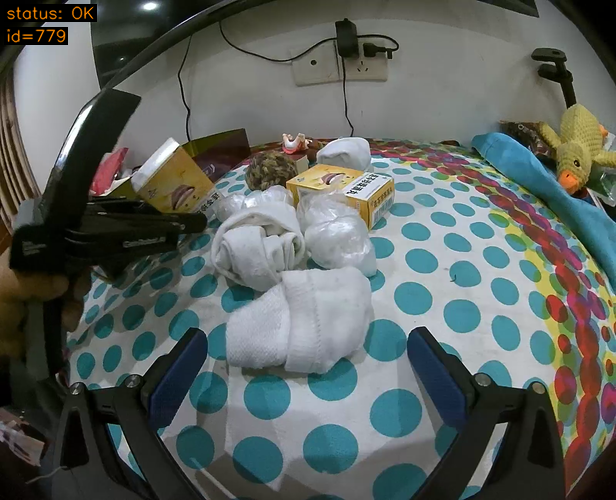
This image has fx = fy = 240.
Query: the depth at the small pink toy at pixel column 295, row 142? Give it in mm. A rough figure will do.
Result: About 286mm.
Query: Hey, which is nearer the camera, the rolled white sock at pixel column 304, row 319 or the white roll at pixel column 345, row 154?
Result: The rolled white sock.
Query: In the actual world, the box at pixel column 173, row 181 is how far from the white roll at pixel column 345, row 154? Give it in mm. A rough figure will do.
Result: About 178mm.
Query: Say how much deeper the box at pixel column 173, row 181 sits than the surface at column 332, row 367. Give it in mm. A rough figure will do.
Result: About 46mm.
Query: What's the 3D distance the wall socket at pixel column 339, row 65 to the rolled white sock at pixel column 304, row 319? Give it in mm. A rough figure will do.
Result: About 433mm.
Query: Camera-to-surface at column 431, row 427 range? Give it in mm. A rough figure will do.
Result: About 77mm.
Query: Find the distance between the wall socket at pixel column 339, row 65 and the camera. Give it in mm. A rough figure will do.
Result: About 312mm.
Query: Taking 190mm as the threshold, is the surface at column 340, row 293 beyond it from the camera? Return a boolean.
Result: False
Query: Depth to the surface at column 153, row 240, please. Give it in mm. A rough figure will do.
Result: About 125mm.
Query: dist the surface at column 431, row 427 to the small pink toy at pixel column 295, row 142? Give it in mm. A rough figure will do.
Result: About 321mm.
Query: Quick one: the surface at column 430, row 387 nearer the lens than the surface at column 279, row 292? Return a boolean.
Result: True
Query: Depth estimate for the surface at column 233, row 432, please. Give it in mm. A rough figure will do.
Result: About 89mm.
